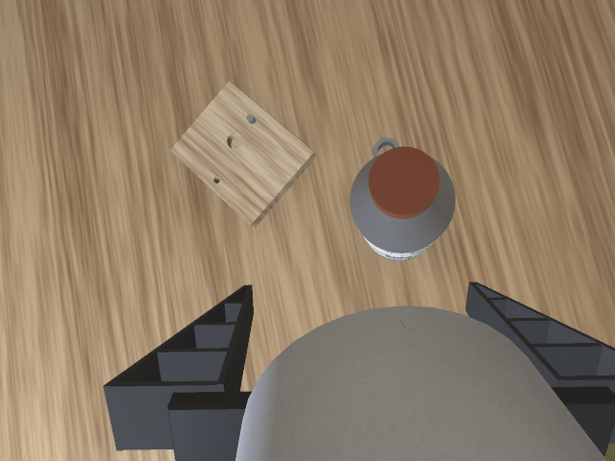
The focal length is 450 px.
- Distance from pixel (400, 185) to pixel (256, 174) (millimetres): 183
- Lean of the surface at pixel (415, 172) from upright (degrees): 90
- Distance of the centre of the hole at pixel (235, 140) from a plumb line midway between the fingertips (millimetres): 163
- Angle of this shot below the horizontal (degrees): 77
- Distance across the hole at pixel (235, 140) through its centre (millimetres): 14
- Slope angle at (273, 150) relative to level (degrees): 0
